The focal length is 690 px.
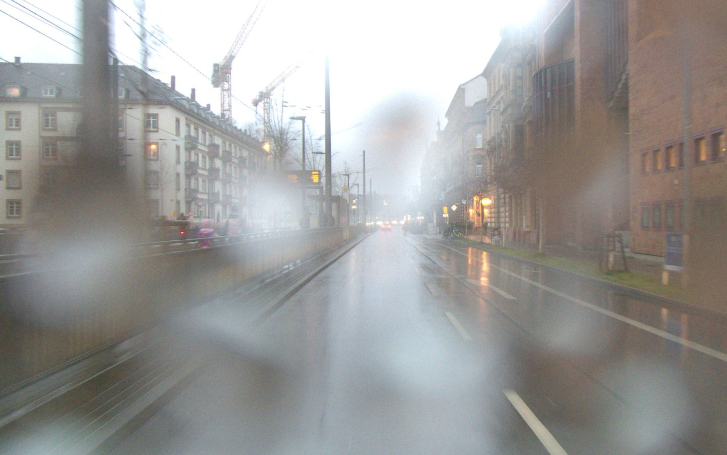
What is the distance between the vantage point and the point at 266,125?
21529 millimetres

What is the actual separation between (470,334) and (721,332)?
14044mm

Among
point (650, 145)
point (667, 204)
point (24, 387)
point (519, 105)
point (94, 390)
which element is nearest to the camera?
point (24, 387)

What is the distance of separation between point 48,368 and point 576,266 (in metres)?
22.1

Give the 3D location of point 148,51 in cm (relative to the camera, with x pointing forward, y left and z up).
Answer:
(946, 290, 227)

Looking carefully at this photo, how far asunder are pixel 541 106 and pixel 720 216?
1932 cm

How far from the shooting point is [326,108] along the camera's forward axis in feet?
121

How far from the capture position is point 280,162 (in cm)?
2161

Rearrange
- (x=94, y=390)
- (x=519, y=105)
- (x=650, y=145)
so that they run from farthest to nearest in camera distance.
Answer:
(x=519, y=105)
(x=650, y=145)
(x=94, y=390)

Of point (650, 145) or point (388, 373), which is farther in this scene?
point (650, 145)

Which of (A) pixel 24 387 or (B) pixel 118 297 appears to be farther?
(B) pixel 118 297

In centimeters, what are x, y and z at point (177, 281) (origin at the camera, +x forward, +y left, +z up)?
(823, 218, -61)

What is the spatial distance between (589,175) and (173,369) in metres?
32.0

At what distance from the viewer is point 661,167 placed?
25.4 metres

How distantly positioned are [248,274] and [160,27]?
475cm

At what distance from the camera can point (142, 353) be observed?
6732mm

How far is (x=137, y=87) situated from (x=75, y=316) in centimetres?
500

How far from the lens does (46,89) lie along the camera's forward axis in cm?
8024

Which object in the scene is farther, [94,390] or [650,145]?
[650,145]

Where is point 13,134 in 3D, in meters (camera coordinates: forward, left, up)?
(79.92, 39.69, 10.04)

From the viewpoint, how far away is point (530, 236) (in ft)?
157

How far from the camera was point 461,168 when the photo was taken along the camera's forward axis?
7049 cm

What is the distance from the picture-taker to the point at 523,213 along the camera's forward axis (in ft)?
168
